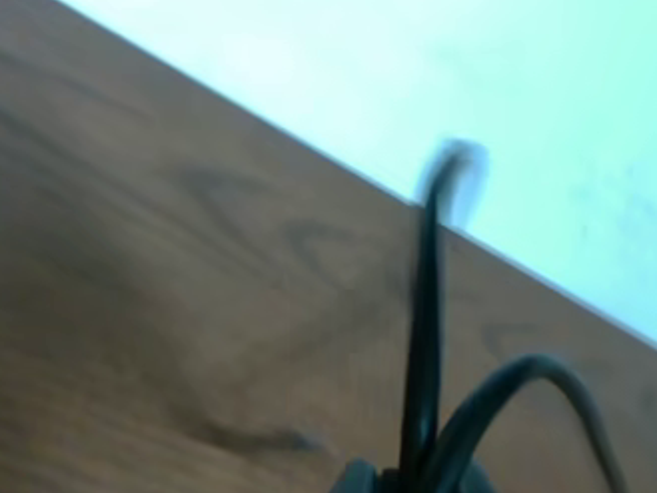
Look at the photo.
Q: Compare the depth of the spot at pixel 202,74 and the spot at pixel 384,490; which is closer to the camera?
A: the spot at pixel 384,490
Q: Report the depth value at the spot at pixel 448,176.
A: about 58.9 cm
Q: What's the depth to the spot at pixel 510,62?
A: about 49.1 cm
Q: Looking at this photo, what's the depth of the spot at pixel 52,0?
A: about 51.0 cm
Q: What distance separates the spot at pixel 84,0 from the camera?
A: about 51.2 cm
Q: Work out how far the spot at pixel 468,166 is from the camera's viewpoint.
A: about 57.8 cm
